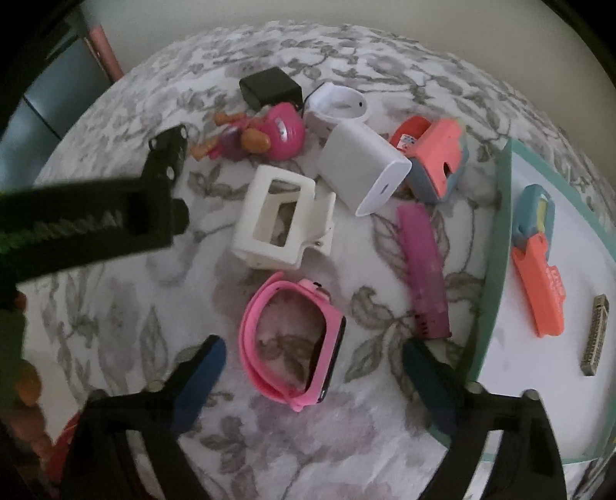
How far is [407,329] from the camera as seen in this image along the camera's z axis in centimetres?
11.7

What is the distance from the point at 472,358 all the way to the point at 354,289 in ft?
0.243

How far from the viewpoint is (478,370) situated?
0.080 metres

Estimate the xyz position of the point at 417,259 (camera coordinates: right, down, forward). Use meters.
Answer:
(0.058, -0.007, 0.120)

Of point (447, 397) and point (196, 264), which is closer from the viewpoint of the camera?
point (447, 397)

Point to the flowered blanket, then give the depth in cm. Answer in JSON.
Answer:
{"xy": [127, 308], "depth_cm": 12.8}

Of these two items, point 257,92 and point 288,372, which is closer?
point 288,372

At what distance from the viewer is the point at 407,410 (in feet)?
0.341

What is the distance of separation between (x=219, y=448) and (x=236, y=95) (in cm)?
30.0

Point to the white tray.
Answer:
(539,385)

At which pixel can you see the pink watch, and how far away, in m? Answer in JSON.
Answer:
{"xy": [293, 339], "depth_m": 0.120}

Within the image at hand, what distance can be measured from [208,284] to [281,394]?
0.075 metres

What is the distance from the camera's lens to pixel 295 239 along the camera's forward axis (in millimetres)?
112

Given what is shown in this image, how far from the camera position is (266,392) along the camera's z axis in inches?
3.93

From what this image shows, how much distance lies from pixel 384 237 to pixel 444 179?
0.053m

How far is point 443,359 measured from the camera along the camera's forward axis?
0.111 m

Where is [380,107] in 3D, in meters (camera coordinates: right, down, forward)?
(0.061, -0.145, 0.168)

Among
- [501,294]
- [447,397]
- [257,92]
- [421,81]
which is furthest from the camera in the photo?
[421,81]

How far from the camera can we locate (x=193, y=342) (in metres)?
0.121

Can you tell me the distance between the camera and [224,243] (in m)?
0.138
